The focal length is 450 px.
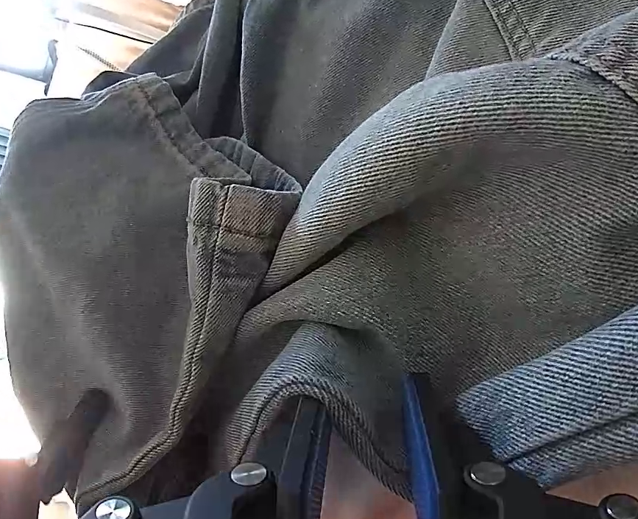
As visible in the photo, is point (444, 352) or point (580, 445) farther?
point (444, 352)

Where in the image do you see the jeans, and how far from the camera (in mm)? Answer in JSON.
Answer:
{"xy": [571, 188], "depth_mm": 87}

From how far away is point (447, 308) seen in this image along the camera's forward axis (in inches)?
4.39

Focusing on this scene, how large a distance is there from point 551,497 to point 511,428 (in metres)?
0.02

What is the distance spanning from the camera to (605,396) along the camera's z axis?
76 millimetres

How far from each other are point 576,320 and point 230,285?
96 millimetres

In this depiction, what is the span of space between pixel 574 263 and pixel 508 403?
3.6 cm

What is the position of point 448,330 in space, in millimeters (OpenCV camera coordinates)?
(33, 18, 111)

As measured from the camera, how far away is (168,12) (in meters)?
1.23

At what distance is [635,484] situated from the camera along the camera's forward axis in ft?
0.24

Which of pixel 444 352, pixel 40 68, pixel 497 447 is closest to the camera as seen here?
pixel 497 447

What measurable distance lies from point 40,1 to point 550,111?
147.8 cm

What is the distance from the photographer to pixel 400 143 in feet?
0.33

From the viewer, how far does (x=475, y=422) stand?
98 millimetres

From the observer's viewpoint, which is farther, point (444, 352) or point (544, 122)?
point (444, 352)

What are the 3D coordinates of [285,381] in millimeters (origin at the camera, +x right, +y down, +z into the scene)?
(-9, 30, 108)

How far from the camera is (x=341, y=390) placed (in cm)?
10.3

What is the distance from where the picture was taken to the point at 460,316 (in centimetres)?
11.0
